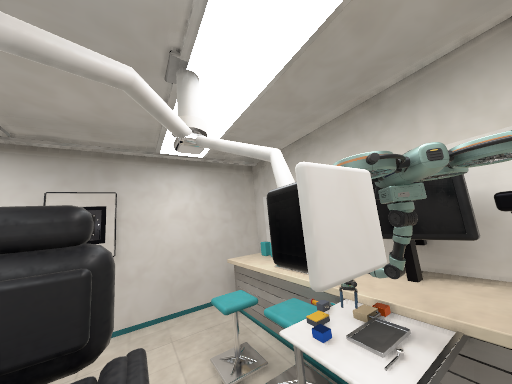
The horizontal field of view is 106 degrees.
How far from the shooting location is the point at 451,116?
1847 millimetres

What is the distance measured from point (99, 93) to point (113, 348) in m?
3.311

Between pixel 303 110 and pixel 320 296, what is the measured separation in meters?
2.270

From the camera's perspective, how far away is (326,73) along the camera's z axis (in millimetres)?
1991

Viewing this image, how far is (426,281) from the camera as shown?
1.662 metres

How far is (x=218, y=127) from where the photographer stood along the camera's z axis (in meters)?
2.728

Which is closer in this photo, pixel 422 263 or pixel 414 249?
pixel 414 249

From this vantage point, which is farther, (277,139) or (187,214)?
(187,214)

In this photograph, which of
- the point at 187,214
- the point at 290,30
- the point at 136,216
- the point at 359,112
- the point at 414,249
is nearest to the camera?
the point at 290,30

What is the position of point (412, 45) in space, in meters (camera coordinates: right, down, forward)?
(1.417, -1.326, 1.746)

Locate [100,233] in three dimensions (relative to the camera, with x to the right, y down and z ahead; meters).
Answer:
(-2.490, 0.664, 3.090)

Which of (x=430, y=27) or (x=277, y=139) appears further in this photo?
(x=277, y=139)

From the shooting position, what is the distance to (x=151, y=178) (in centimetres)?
369.4

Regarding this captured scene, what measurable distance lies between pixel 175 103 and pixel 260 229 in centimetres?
325.8

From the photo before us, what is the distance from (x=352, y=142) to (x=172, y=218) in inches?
133.09

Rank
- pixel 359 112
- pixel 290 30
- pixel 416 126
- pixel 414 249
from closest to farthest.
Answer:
pixel 290 30
pixel 414 249
pixel 416 126
pixel 359 112

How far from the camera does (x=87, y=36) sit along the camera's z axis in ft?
4.622

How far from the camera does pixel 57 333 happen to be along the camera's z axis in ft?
3.277

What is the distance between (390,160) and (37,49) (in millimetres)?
1437

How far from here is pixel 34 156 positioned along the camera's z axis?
2.908m

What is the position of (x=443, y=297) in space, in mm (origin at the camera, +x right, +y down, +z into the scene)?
(1306, 735, 1344)

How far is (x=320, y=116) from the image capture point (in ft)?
9.291

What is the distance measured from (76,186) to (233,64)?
320.5cm
